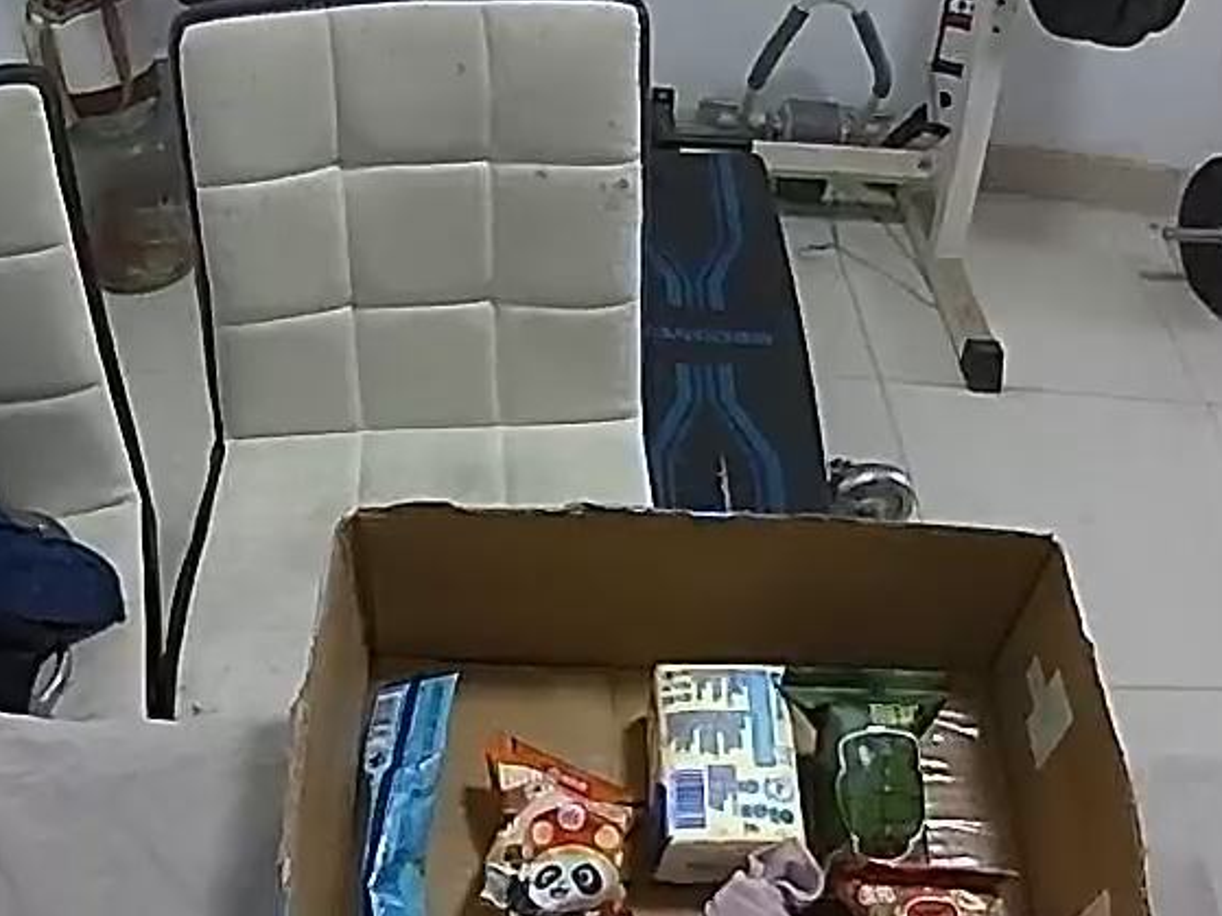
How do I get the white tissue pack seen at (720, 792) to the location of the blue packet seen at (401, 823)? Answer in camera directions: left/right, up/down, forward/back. left: 138 mm, down: 14 mm, forward: 17 mm
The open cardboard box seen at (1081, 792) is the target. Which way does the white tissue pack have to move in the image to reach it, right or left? right
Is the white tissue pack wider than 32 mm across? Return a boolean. true
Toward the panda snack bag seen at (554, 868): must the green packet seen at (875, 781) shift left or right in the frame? left
